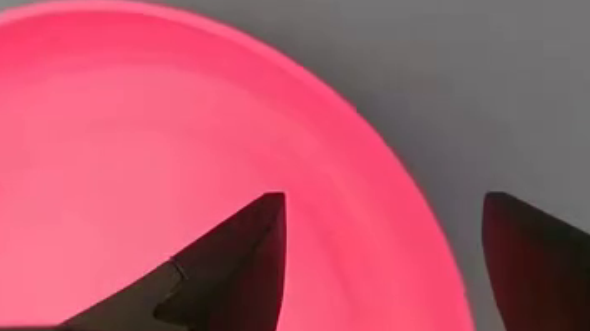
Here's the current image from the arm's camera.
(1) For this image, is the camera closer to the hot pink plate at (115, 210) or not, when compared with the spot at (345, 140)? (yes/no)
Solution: no
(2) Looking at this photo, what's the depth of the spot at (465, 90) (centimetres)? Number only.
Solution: 13.8
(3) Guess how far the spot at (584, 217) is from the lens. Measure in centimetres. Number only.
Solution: 13.6
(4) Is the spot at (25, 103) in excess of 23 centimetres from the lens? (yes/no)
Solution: no
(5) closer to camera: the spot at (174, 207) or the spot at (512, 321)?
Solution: spot at (512, 321)
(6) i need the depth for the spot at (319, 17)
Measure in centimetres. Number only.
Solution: 14.4
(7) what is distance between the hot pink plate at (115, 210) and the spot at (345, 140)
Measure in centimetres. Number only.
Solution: 7.4
